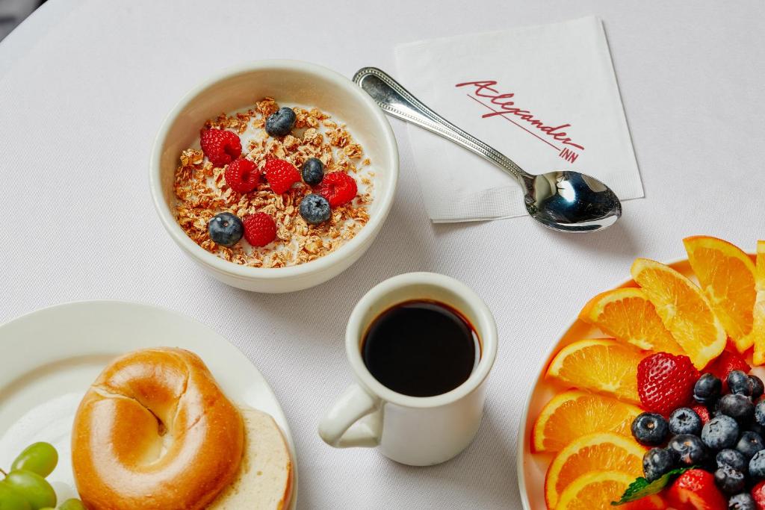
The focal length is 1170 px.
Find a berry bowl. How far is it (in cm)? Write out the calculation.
Pixel: (285, 92)
Edge pixels: (149, 172), (397, 150)
Size in the image = sqrt((397 - 149)^2 + (172 - 150)^2) = 249 px
Physical size ≈ 14.1 cm
Depth = focal length * physical size / size in the image = 1170 * 14.1 / 249 = 66.3 cm
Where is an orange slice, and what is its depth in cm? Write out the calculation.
Pixel: (726, 284)
Edge pixels: (703, 235), (751, 346)
Size in the image = sqrt((751 - 703)^2 + (346 - 235)^2) = 121 px
Physical size ≈ 6.6 cm
Depth = focal length * physical size / size in the image = 1170 * 6.6 / 121 = 63.8 cm
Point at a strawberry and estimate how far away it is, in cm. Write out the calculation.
Pixel: (666, 381)
Edge pixels: (645, 408), (684, 355)
Size in the image = sqrt((684 - 645)^2 + (408 - 355)^2) = 66 px
Physical size ≈ 3.4 cm
Depth = focal length * physical size / size in the image = 1170 * 3.4 / 66 = 60.3 cm
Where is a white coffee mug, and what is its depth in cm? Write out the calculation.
Pixel: (408, 412)
Edge pixels: (386, 455), (446, 276)
Size in the image = sqrt((446 - 386)^2 + (455 - 276)^2) = 189 px
Physical size ≈ 9.5 cm
Depth = focal length * physical size / size in the image = 1170 * 9.5 / 189 = 58.8 cm
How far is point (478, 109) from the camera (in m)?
0.723
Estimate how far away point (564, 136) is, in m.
0.716
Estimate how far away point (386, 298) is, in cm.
59.5
